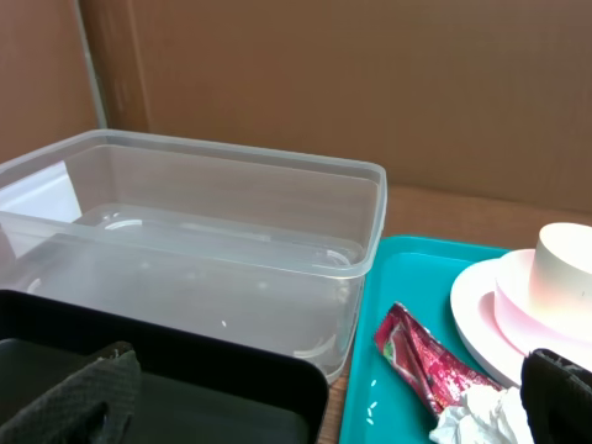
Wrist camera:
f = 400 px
* **real distance the black tray at (184, 370) to the teal tray at (363, 370):** 13 cm.
* **Euclidean the napkin at (472, 422)–the wrapper at (423, 358):** 7 cm.
* **the plate at (480, 308) range from camera:** 34 cm.
* **which nearer the surface at (342, 422) or the surface at (474, 20):** The surface at (342, 422).
